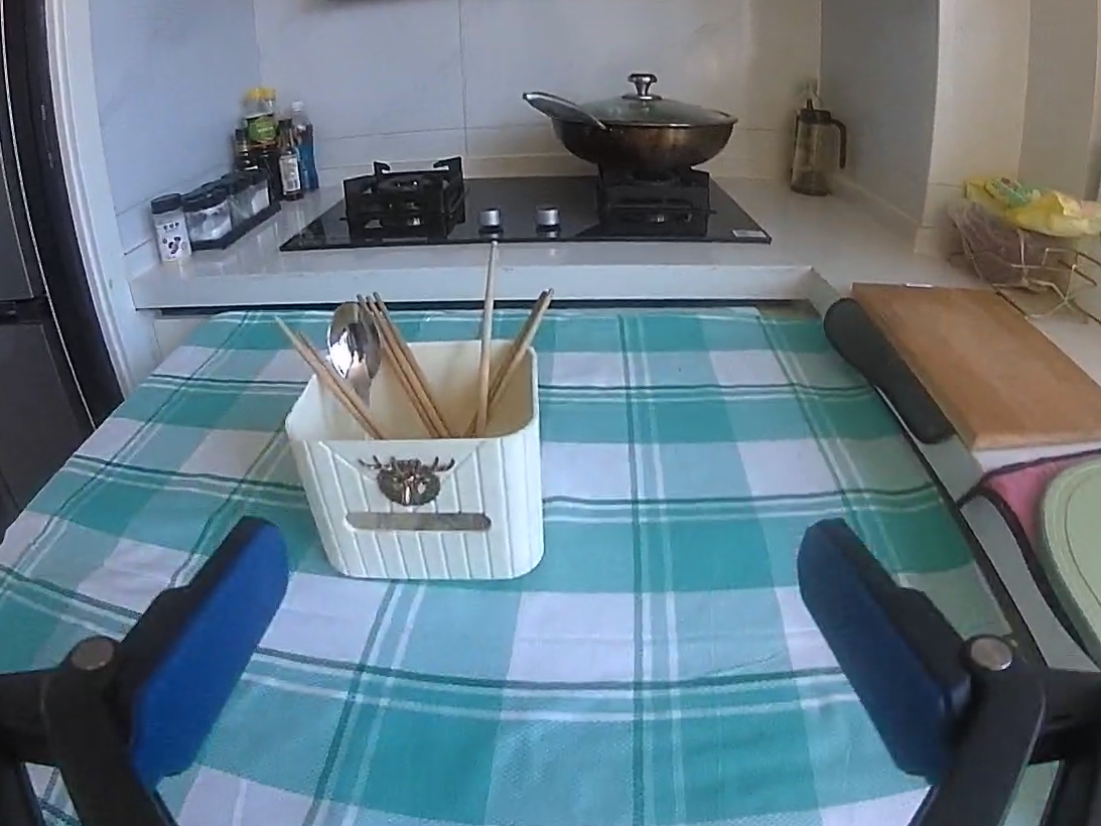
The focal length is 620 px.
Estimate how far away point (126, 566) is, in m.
0.397
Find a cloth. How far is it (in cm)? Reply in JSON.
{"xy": [627, 742], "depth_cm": 29.2}
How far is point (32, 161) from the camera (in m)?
0.674
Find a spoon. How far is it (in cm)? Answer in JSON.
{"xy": [352, 337], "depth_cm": 44.9}
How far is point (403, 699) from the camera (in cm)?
32.1
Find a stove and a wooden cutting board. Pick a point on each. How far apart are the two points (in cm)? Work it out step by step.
Stove: pixel (430, 205), depth ≈ 102.3 cm
Wooden cutting board: pixel (1006, 388), depth ≈ 44.4 cm
Gap in the image plane ≈ 66.6 cm
Depth gap = 102.3 − 44.4 = 57.9 cm
Distance = √(gap in the image plane² + depth gap²) = √(66.6² + 57.9²) = 88.2 cm
